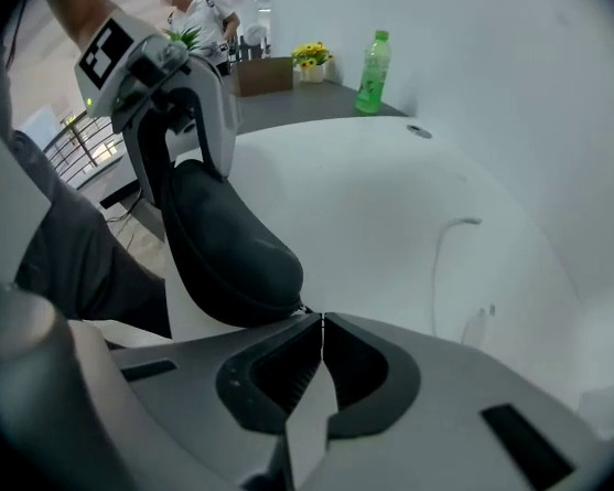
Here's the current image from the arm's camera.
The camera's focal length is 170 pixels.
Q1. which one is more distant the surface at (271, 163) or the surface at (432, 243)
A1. The surface at (271, 163).

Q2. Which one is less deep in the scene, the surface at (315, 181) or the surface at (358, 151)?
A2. The surface at (315, 181).

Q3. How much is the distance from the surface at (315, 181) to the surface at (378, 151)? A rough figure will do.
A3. 0.14 m.

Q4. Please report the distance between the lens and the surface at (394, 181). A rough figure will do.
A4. 0.21 m.

